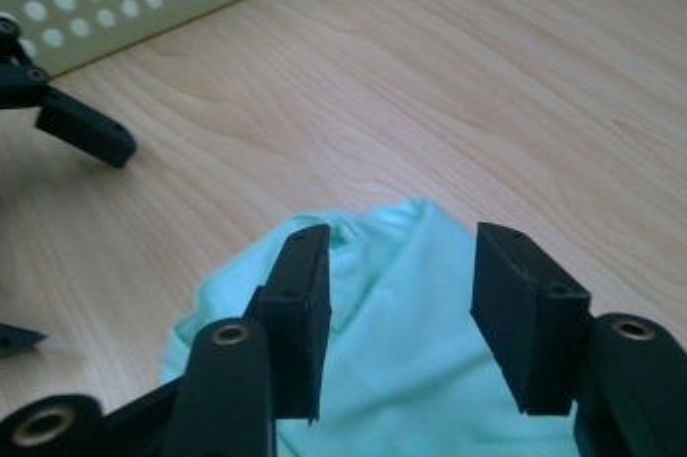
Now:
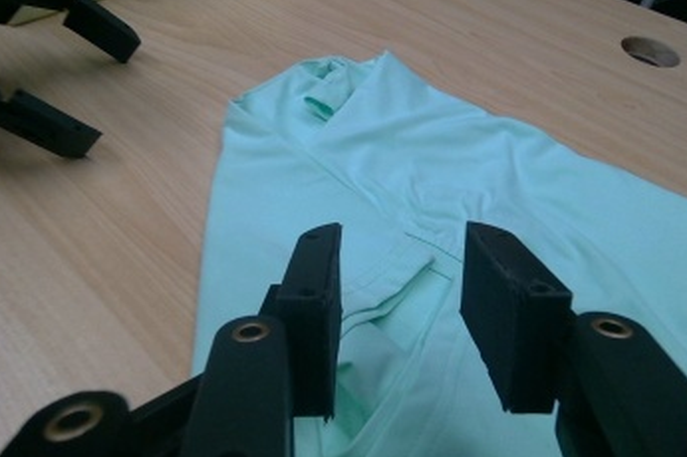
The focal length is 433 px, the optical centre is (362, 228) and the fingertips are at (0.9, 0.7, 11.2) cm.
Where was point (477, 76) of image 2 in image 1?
[621, 213]
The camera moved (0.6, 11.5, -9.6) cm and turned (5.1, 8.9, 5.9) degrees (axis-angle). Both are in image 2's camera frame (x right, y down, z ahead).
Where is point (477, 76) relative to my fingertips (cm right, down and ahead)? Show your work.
Same point in image 1: (621, 213)
Lens distortion: small
Without the rotation = (621, 213) rotated by (-5.1, -8.9, -5.9) degrees = (536, 230)
Disparity in y = 230 - 76 = 154 px
Pixels from centre = 230 - 228 = 2 px
Depth = (focal length * move down - pixels from centre * move ahead) / disparity = (433 * 11.5 - 2 * (-9.6)) / 154 = (4979.5 - (-19.2)) / 154 = 4998.7 / 154 = 32.5 cm
Right of the camera = (x - centre x) * depth / focal length = (477 - 362) * 32.5 / 433 = 8.6 cm
Down from the camera = (y - centre y) * depth / focal length = (76 - 228) * 32.5 / 433 = -11.4 cm
Offset = (right, down, depth) - fingertips = (8.6, -11.4, 32.5) - (0.9, 0.7, 11.2) = (7.7, -12.1, 21.3) cm
Between the fingers? no
